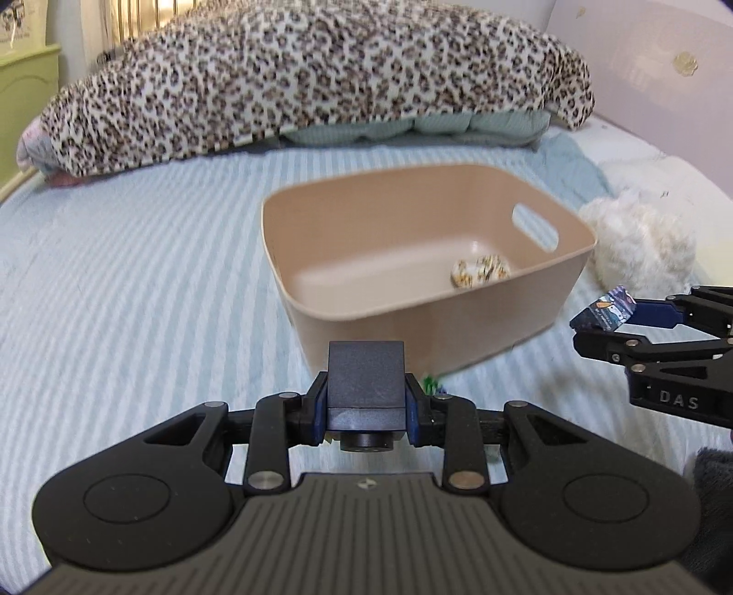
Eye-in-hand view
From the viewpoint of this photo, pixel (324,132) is 27 in away.
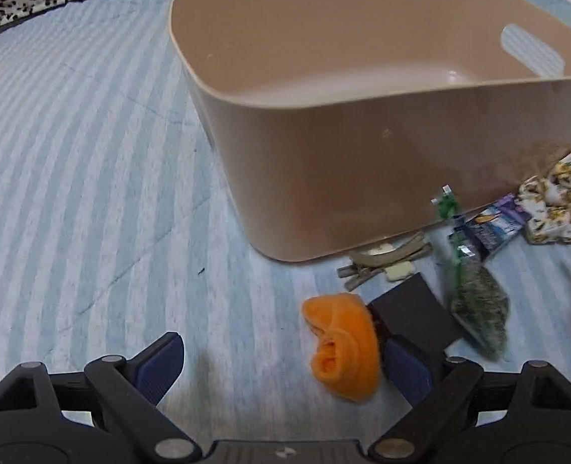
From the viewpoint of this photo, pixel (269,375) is 7 in away.
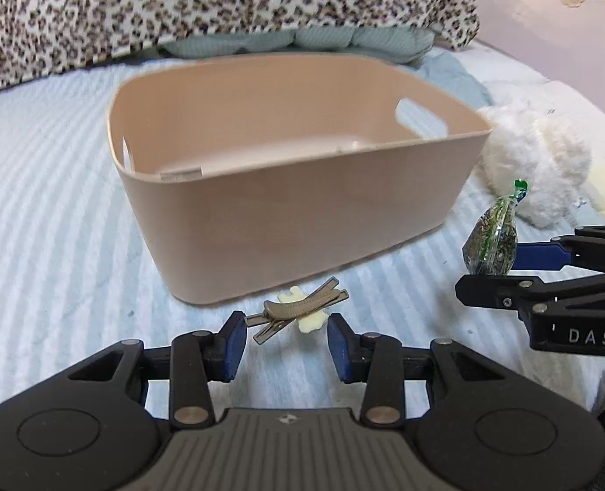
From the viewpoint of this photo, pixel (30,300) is 7 in away.
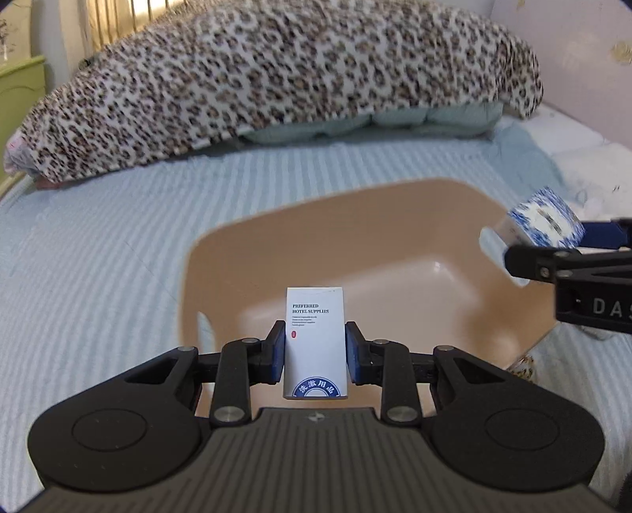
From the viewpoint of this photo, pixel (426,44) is 19 in away.
